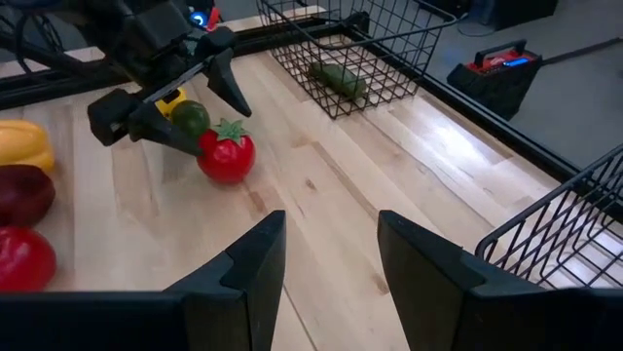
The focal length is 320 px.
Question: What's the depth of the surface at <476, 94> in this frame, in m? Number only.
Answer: 1.492

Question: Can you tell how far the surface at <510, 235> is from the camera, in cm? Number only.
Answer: 33.5

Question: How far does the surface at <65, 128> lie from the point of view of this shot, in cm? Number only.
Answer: 46.7

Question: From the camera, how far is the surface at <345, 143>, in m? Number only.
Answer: 0.442

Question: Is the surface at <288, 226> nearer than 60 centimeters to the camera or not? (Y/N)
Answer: Y.

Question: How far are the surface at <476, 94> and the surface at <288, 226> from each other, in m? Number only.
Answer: 1.472

